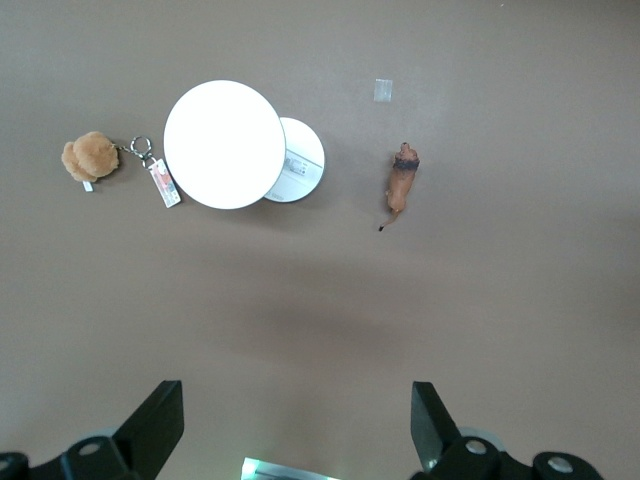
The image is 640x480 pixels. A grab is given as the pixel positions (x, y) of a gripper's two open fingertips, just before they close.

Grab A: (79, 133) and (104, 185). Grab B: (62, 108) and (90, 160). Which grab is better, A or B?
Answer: A

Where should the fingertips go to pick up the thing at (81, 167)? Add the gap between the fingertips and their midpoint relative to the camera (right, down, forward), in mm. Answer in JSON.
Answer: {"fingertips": [[81, 133], [111, 181]], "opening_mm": 81, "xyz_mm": [-344, -131, 583]}

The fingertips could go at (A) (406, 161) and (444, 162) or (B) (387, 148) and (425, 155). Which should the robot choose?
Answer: B

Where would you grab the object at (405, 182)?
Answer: [[383, 170], [421, 175]]

